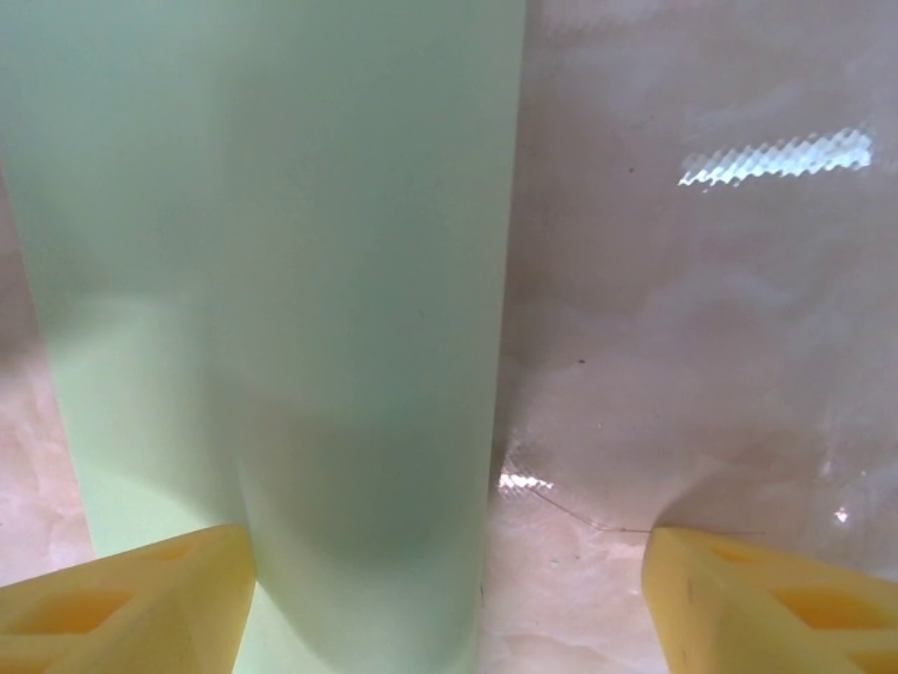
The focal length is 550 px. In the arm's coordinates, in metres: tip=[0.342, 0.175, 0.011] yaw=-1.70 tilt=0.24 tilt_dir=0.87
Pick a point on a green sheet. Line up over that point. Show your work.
Green sheet: at (260, 193)
Spot straight below the gripper: (455, 546)
Offset right in the image ≈ -0.028 m
Offset up in the image ≈ 0.059 m
Image right, in the arm's axes = (cos(yaw), sin(yaw)) = (cos(-1.70), sin(-1.70)) = (-0.129, -0.992)
Image up, in the arm's axes = (-sin(yaw), cos(yaw)) = (0.992, -0.129)
Move = offset right · image right + offset up · image up = -0.028 · (-0.129, -0.992) + 0.059 · (0.992, -0.129) = (0.062, 0.020) m
Target = tip + move = (0.342, 0.175) + (0.062, 0.020) = (0.404, 0.195) m
Distance to move = √(0.062² + 0.020²) = 0.065 m
Lined up to begin with (within 0.02 m)? 0.065 ≥ 0.02, so no
